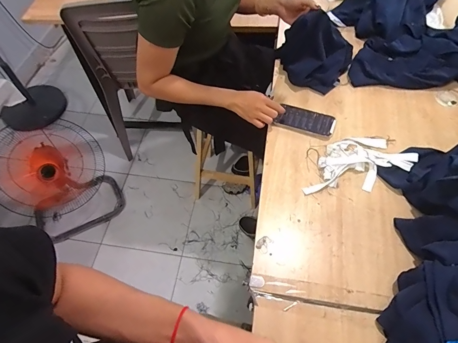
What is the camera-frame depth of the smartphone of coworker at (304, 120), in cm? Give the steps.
Opposite edges: (277, 116), (333, 130)
Physical size parallel to the image plane ≈ 15.7 cm
Size in the image = sqrt((333 - 277)^2 + (130 - 116)^2) = 58 px
Focal length ≈ 300 px
Depth = focal length * physical size / size in the image = 300 * 15.7 / 58 = 81.2 cm
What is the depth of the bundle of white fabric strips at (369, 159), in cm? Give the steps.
Opposite edges: (317, 165), (418, 161)
Physical size parallel to the image plane ≈ 24.5 cm
Size in the image = sqrt((418 - 317)^2 + (165 - 161)^2) = 101 px
Depth = focal length * physical size / size in the image = 300 * 24.5 / 101 = 72.8 cm
